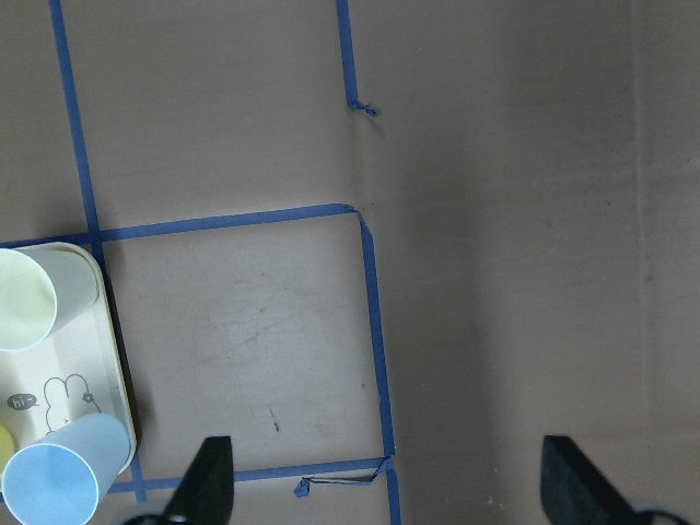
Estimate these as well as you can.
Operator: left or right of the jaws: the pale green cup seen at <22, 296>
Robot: left
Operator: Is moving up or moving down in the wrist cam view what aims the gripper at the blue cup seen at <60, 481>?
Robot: down
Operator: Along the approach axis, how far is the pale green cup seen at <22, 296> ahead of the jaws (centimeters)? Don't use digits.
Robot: twenty-nine centimetres
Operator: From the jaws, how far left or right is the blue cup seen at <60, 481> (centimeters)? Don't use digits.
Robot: left twenty-seven centimetres
